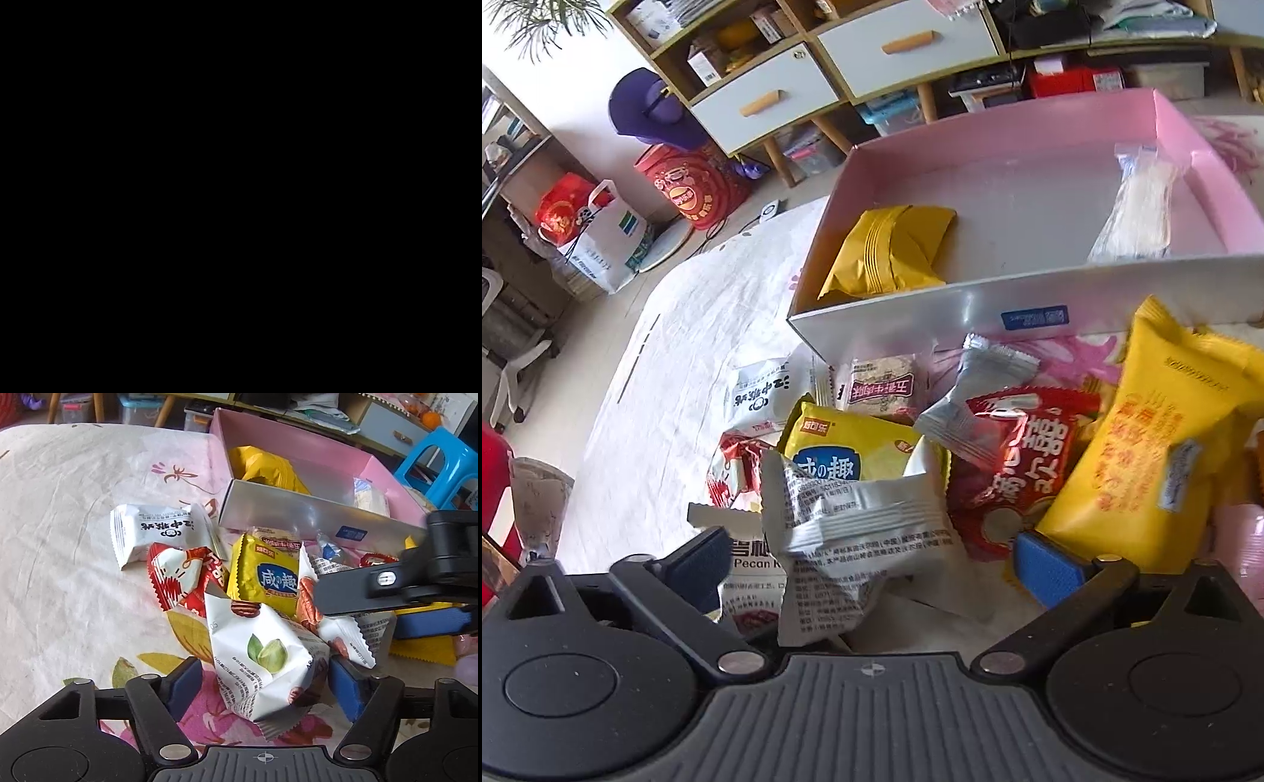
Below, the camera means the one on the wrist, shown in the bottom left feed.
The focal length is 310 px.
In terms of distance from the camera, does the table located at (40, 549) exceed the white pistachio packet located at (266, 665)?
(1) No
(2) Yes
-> (2)
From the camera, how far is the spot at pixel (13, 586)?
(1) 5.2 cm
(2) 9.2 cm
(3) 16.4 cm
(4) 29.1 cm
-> (3)
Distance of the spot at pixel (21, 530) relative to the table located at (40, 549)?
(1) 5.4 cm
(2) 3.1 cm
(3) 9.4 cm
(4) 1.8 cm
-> (2)
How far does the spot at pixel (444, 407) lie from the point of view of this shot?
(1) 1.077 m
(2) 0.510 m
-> (1)
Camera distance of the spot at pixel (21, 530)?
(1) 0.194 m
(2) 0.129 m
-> (1)
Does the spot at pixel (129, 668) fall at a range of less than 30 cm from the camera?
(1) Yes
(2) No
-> (1)
